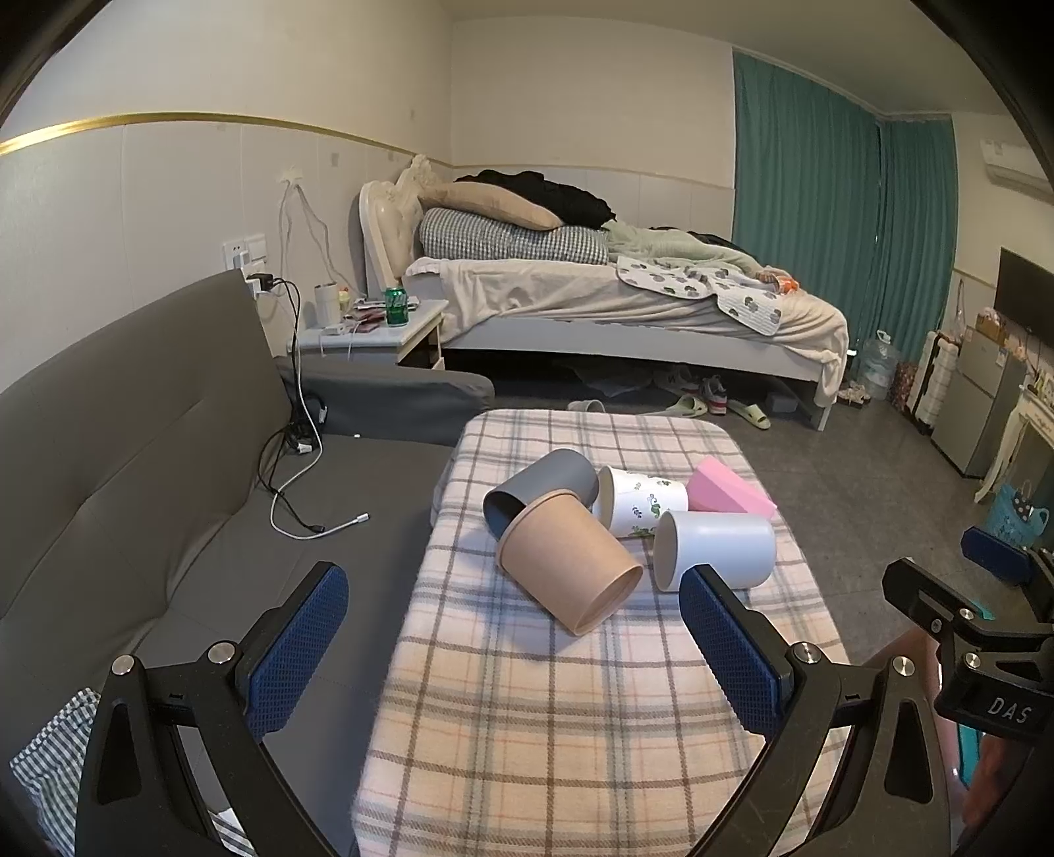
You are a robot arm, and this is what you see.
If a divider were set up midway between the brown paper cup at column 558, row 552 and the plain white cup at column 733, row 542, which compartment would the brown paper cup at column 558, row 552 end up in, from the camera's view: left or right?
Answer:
left
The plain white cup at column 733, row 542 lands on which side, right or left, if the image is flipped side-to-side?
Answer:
left
